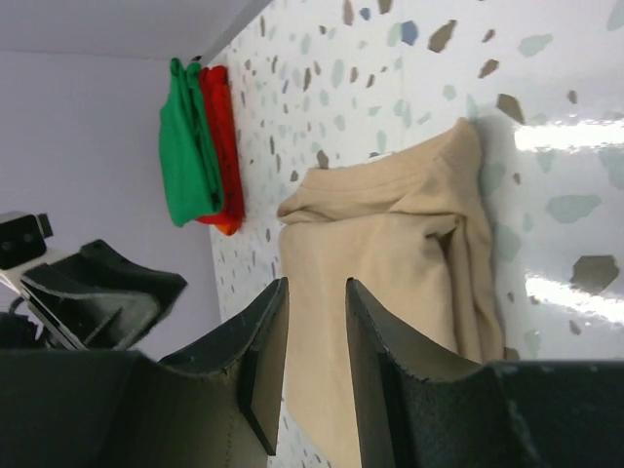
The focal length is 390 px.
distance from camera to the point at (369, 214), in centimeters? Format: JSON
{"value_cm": 25.5}
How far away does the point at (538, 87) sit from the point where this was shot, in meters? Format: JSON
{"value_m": 0.155}
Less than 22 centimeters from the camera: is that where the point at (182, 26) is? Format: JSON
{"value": false}
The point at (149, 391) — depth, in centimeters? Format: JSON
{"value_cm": 3.6}
